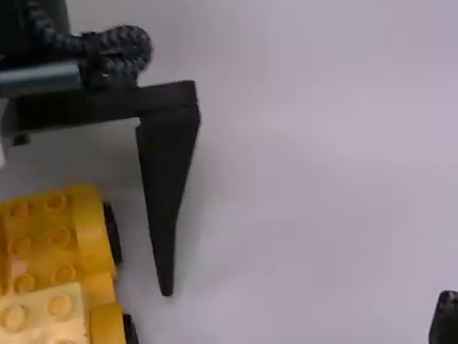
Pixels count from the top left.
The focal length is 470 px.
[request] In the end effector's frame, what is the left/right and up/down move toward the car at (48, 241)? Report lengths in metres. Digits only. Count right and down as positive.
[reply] -0.064, 0.044
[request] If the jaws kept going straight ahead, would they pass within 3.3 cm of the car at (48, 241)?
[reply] No.
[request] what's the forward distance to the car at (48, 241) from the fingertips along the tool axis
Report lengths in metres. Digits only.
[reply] 0.084
